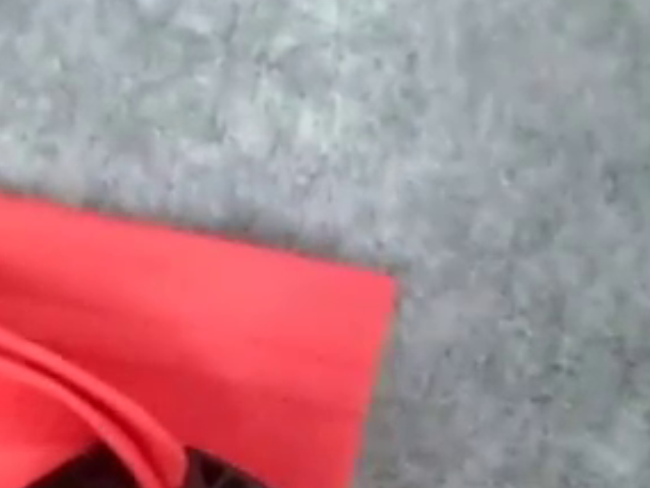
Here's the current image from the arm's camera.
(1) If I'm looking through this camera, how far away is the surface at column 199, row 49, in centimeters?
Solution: approx. 12.6 centimeters
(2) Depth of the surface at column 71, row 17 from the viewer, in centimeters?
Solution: approx. 12.1 centimeters
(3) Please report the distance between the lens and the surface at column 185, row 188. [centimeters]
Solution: approx. 12.6 centimeters
